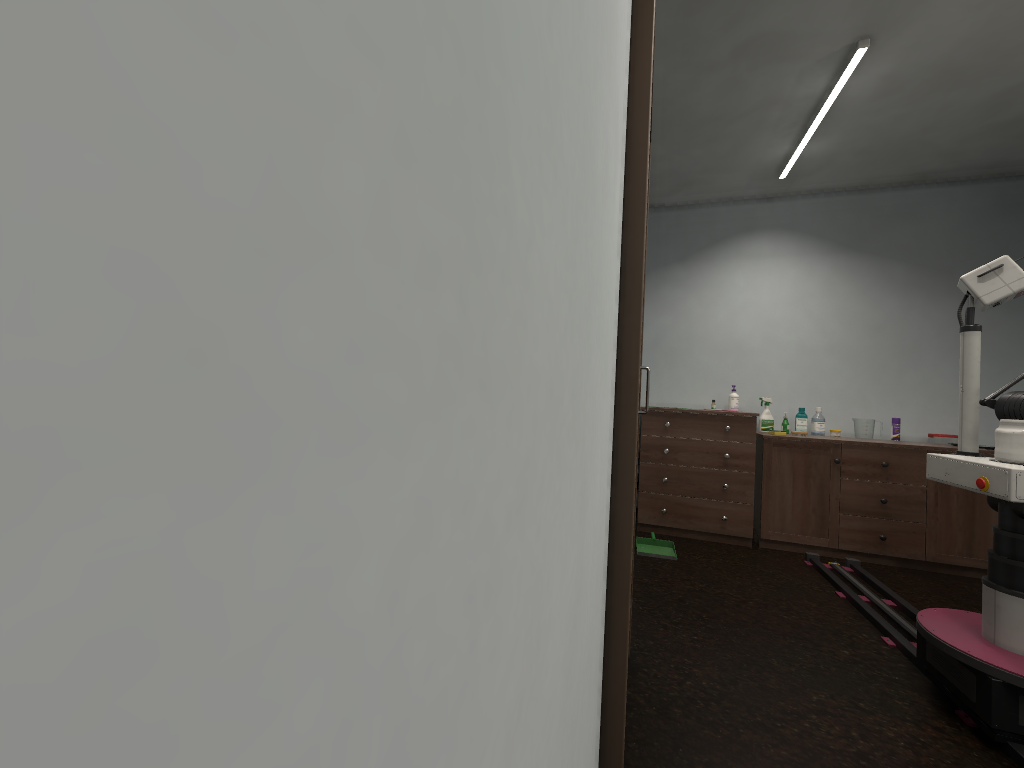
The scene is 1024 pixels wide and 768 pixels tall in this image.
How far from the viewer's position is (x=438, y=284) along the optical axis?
0.347 feet

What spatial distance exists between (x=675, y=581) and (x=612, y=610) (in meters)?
1.79

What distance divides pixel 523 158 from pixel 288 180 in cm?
13.4

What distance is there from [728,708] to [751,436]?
1.96m

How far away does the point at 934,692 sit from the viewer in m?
1.46

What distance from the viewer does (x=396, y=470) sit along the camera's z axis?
91 millimetres

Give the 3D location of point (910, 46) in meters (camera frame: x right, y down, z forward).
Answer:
(1.850, -1.567, 1.887)

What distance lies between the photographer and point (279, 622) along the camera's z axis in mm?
62

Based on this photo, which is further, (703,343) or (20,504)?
(703,343)

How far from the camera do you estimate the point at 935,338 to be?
9.649ft

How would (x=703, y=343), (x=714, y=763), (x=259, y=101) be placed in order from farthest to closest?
(x=703, y=343) > (x=714, y=763) > (x=259, y=101)

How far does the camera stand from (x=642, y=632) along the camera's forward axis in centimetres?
174.8

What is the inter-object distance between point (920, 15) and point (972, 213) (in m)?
1.97

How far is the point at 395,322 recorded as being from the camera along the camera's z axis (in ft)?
0.29

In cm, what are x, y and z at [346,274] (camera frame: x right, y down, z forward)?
(-3.0, -2.0, 7.3)

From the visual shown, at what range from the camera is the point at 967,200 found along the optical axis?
2.92 metres

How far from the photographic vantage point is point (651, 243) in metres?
3.57

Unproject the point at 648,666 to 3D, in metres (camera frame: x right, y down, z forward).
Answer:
(0.512, 1.060, 1.526)

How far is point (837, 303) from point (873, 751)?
9.697 ft

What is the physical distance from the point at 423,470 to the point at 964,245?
4.42 m

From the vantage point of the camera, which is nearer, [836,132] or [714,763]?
[714,763]

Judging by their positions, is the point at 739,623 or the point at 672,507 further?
the point at 672,507

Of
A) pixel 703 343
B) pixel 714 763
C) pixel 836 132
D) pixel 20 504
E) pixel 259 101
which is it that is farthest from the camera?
pixel 703 343
